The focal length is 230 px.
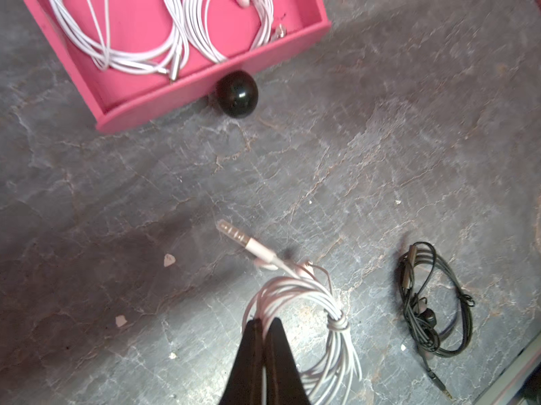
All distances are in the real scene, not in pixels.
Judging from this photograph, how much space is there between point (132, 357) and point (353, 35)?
0.346m

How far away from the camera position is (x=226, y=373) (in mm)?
170

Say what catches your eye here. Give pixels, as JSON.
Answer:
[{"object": "held white coil", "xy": [313, 308]}]

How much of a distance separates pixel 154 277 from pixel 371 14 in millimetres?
341

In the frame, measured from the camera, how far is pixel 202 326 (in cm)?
17.1

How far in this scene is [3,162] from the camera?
6.07 inches

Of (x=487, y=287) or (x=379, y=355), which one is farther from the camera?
(x=487, y=287)

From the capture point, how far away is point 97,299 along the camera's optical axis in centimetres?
15.7

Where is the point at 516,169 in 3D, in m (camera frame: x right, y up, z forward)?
(0.299, 0.037, 0.285)

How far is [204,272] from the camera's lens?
0.177 m

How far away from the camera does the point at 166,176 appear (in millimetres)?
181

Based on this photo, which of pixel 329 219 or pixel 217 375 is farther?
pixel 329 219

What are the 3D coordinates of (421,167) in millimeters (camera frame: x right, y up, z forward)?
(162, 35, 249)

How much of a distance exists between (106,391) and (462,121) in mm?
416

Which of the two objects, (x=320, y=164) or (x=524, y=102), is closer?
(x=320, y=164)

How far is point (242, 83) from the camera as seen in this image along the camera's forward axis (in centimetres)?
15.5

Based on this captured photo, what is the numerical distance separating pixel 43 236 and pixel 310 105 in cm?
23.8

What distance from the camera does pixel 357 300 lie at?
207 mm
